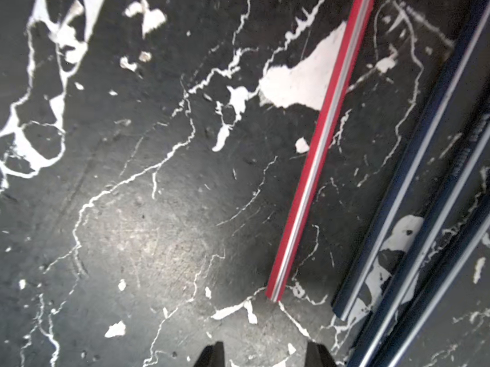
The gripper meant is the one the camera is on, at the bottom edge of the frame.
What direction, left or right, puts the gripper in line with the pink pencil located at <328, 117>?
Right
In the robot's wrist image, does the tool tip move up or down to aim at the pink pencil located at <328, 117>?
Up
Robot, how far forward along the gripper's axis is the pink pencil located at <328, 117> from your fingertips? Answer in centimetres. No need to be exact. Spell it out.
Five centimetres
